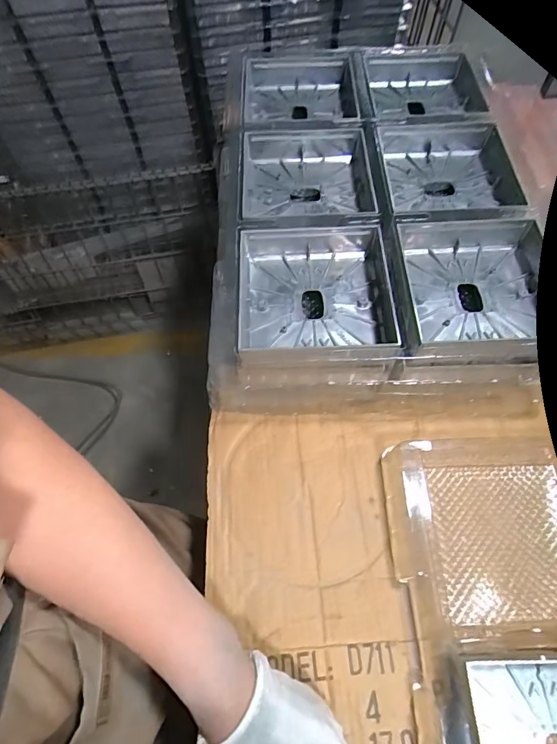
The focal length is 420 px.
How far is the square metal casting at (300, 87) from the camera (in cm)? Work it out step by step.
Endpoints: (243, 96), (355, 92)
Physical size ≈ 15.4 cm
Size in pixels = √((355 - 243)² + (96 - 92)²) = 112 px
Depth = focal length × physical size / size in pixels = 420 × 15.4 / 112 = 57.8 cm
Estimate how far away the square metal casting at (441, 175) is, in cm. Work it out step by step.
Endpoints: (381, 171), (513, 167)
Physical size ≈ 15.3 cm
Size in pixels = √((513 - 381)² + (171 - 167)²) = 132 px
Depth = focal length × physical size / size in pixels = 420 × 15.3 / 132 = 48.7 cm
